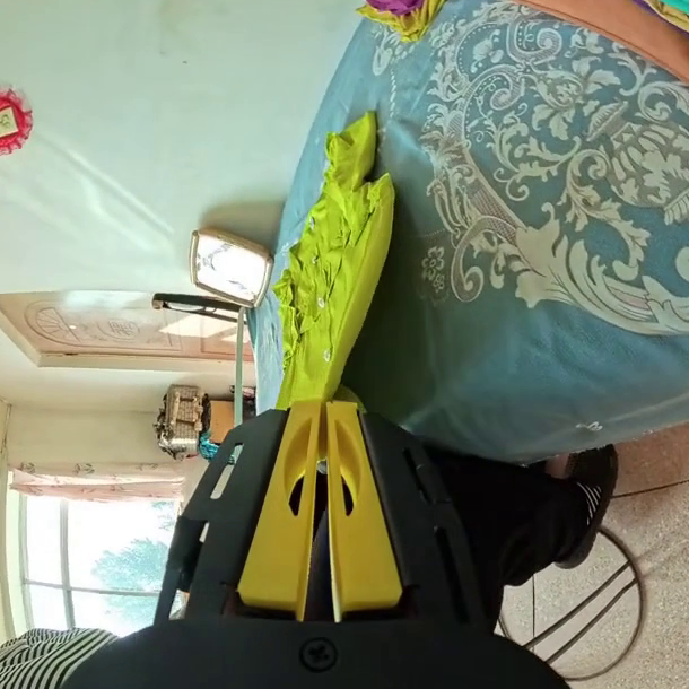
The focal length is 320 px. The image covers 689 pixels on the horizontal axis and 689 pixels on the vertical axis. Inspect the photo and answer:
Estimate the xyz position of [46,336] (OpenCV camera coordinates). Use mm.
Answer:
(-2593, -224, 2047)

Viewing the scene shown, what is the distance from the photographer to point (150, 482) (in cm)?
312.7

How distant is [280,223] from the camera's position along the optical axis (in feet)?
4.724

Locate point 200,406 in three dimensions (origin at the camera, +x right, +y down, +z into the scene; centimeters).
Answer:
(-147.9, 59.0, 298.8)

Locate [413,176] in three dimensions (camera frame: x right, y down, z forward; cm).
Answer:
(10.6, -25.7, 45.3)

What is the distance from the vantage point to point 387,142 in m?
0.542

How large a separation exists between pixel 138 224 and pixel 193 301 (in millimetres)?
686

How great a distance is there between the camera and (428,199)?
417 mm

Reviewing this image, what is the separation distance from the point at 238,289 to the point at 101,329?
1485mm

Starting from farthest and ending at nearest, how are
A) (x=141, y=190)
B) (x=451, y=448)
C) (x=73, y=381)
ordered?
(x=73, y=381) → (x=141, y=190) → (x=451, y=448)

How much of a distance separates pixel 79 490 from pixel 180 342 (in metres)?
2.478

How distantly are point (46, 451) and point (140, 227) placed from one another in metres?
3.546

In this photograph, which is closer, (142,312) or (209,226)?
(209,226)

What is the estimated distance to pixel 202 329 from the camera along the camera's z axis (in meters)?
2.410

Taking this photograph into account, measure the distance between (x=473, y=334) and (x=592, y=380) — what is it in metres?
0.124

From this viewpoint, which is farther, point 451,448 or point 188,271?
point 188,271

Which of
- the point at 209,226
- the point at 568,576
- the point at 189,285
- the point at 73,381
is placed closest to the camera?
the point at 568,576

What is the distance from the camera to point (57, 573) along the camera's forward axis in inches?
90.16

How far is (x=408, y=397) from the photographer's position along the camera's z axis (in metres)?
0.390

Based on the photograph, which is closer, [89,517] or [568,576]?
[568,576]

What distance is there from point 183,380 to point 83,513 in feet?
8.152

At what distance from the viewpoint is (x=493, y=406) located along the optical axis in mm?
285

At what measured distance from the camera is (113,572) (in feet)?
8.657
